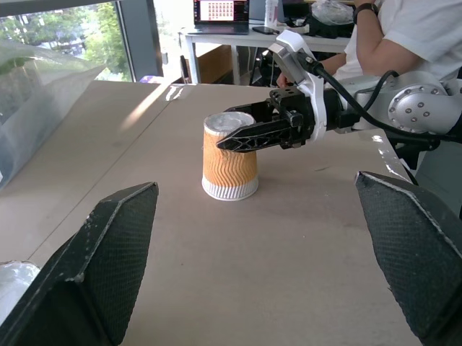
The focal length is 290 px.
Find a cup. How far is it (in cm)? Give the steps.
Position in the image: (229, 178)
Edges: (230, 112), (230, 200)
Size in pixels = 200 - 112 = 88 px
Actual size ~ 10.1 cm
Distance = focal length * actual size / size in pixels = 290 * 10.1 / 88 = 33.3 cm
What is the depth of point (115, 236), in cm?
6.8
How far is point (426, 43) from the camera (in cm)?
68.0
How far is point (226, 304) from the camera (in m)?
0.230
